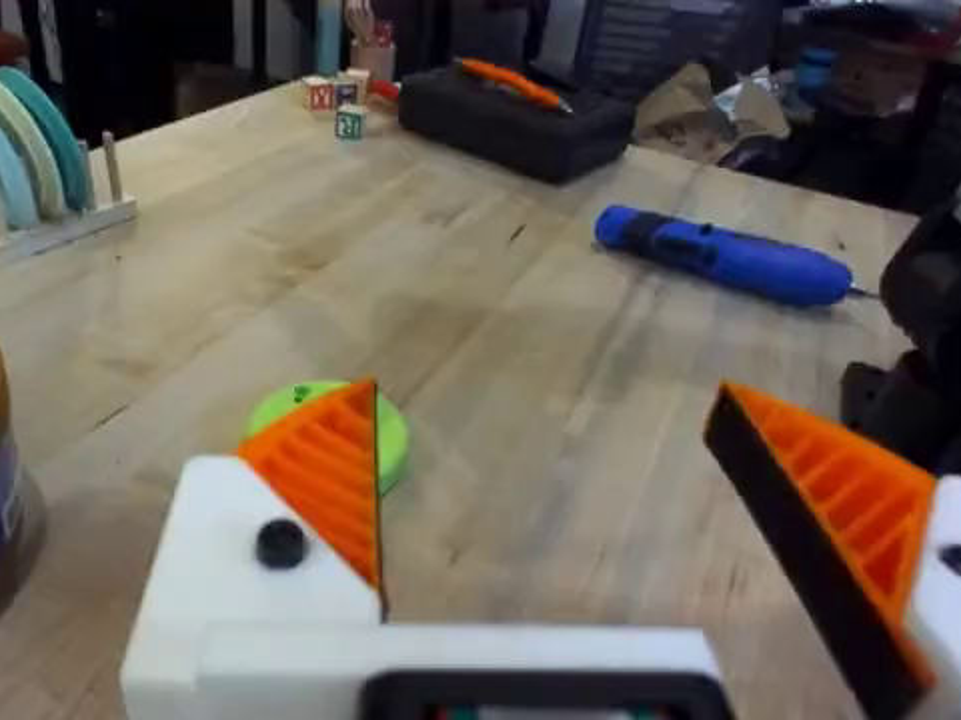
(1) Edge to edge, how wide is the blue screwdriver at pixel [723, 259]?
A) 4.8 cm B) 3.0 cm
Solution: A
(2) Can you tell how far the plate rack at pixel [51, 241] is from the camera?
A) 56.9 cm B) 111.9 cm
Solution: A
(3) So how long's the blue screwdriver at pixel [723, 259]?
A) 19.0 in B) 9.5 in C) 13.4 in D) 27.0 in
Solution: B
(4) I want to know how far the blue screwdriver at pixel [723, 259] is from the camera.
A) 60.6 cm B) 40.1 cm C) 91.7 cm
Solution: A
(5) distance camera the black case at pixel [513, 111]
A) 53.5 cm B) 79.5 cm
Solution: B
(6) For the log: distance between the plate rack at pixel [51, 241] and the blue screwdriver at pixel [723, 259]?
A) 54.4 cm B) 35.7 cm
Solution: A
